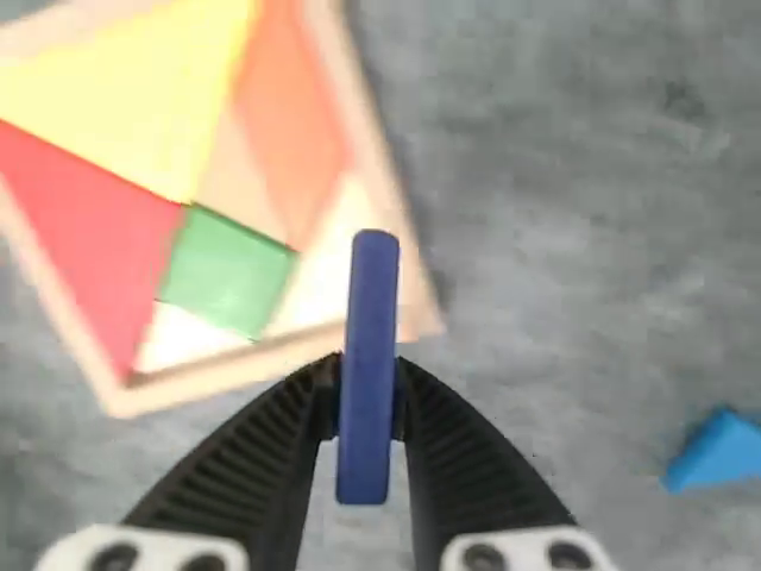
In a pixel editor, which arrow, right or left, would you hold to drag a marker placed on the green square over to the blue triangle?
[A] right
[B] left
A

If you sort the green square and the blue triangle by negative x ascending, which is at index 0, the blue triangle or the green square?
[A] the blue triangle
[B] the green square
A

